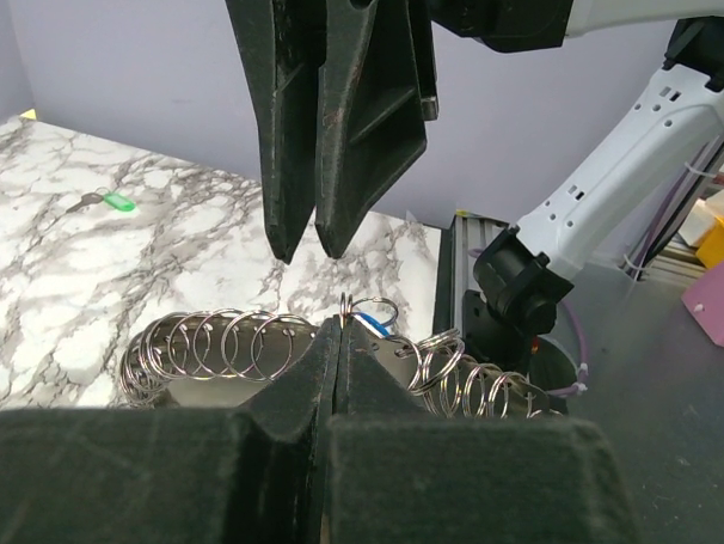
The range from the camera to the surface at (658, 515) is 42 cm.
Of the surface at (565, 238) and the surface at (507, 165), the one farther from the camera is the surface at (507, 165).
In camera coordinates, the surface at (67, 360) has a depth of 43 cm.
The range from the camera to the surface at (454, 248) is 71 cm.
